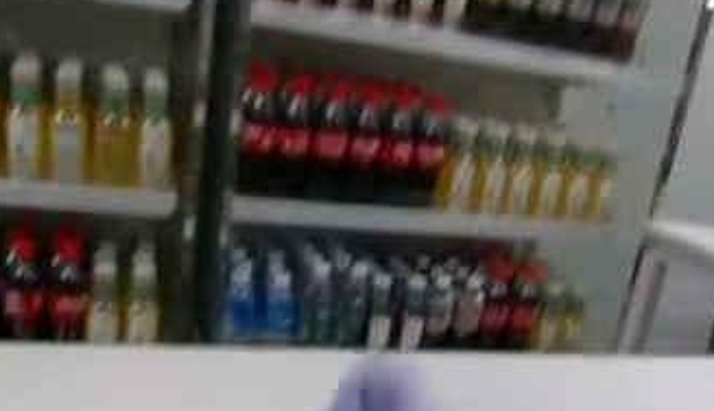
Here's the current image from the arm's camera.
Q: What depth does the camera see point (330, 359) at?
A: About 0.613 m.
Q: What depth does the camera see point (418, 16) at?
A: About 1.440 m.
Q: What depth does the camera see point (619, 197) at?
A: About 1.660 m.
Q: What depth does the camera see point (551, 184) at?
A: About 1.595 m.
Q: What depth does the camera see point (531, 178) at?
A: About 1.576 m.
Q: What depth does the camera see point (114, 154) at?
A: About 1.295 m.
